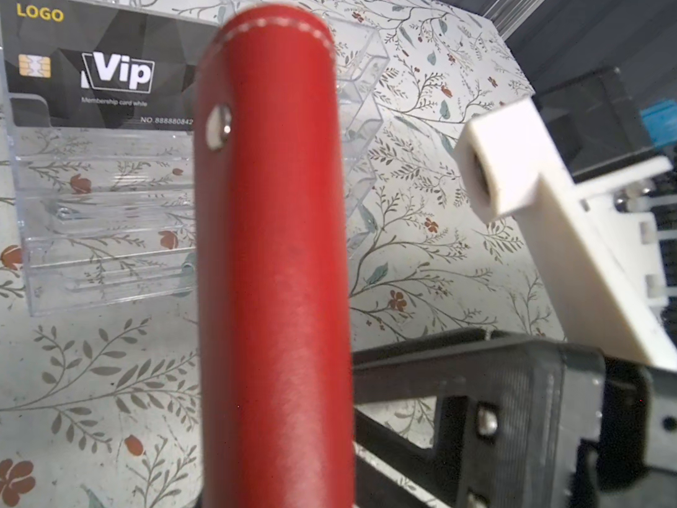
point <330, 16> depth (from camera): 44.0 cm
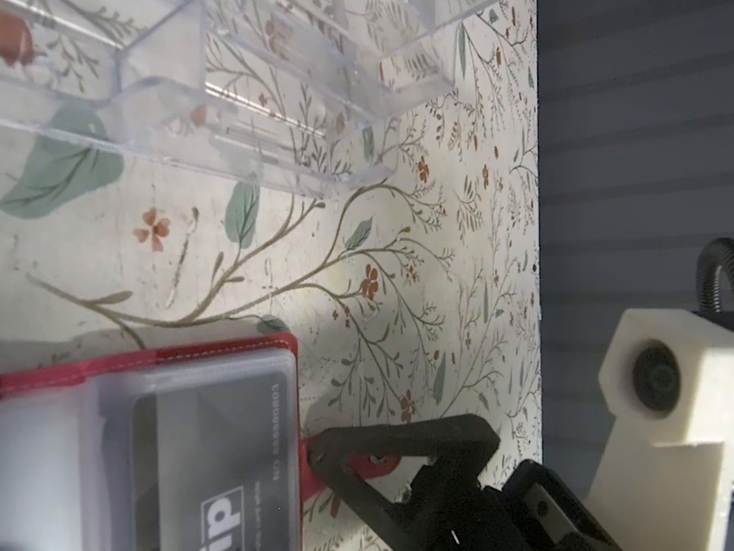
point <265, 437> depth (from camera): 14.5 cm
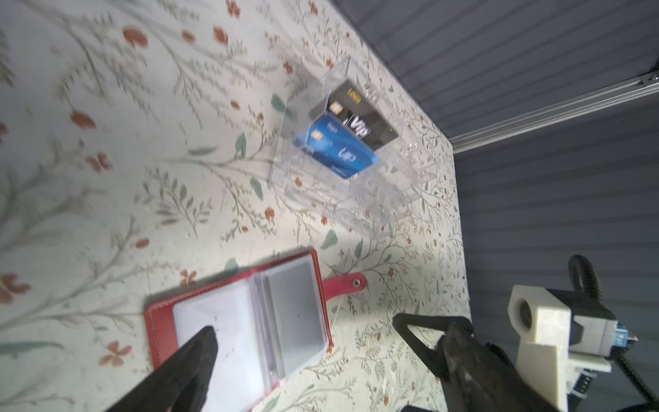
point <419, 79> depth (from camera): 56.9 cm
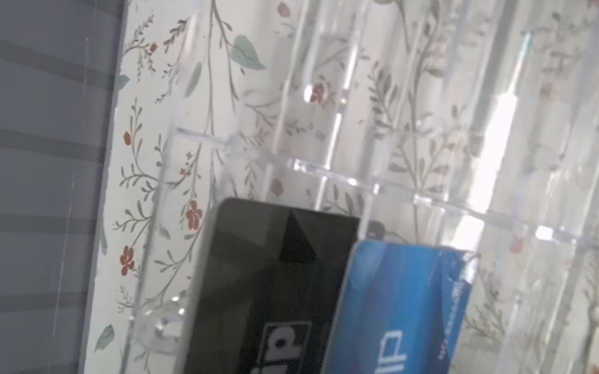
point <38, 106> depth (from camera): 34.3 cm
